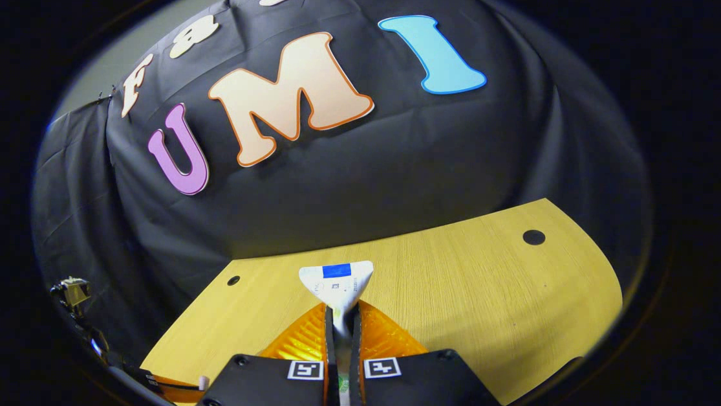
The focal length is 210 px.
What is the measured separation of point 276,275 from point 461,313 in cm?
44.5

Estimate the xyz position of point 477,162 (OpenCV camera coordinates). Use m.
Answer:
(0.283, -0.112, 0.437)

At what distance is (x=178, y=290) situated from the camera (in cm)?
59.7

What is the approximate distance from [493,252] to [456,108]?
35.6 centimetres

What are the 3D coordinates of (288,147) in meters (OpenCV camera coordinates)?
(-0.168, -0.151, 0.454)

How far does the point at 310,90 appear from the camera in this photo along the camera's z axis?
1.322 ft

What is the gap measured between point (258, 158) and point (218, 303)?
45.9 centimetres

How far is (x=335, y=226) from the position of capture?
53.3cm

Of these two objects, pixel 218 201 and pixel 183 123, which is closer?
pixel 183 123

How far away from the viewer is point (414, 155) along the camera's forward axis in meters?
0.446

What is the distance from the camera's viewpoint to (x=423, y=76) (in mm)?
377

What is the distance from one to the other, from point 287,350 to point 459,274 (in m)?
0.340

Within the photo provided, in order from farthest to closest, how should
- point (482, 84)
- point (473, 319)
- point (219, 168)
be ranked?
point (219, 168) > point (482, 84) > point (473, 319)

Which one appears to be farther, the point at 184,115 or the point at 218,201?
the point at 218,201

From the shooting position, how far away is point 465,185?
0.461 meters

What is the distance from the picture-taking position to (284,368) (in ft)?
0.161

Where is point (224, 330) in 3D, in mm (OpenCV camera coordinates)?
(-294, 318, 301)

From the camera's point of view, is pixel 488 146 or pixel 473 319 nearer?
pixel 473 319

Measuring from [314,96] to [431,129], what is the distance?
0.900ft

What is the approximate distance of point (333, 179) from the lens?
0.480 metres

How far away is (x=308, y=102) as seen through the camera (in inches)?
16.27

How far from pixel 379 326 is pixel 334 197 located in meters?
0.422

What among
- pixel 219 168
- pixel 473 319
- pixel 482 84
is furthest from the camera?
pixel 219 168
